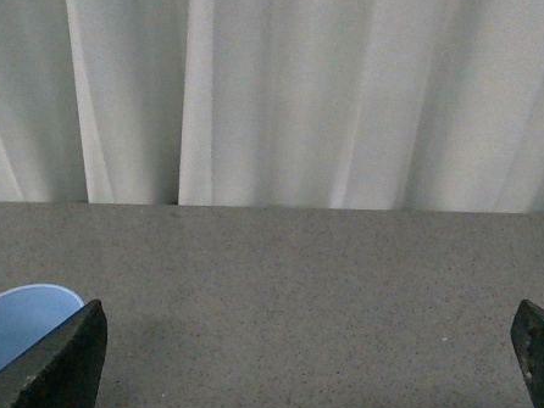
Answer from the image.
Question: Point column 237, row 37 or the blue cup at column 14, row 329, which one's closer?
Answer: the blue cup at column 14, row 329

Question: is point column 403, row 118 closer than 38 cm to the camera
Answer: no

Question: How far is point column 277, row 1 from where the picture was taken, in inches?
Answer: about 21.2 in

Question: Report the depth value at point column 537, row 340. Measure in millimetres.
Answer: about 92 mm

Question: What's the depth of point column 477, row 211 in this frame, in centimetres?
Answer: about 69.2 cm

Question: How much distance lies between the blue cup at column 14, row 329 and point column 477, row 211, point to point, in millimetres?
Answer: about 596 mm

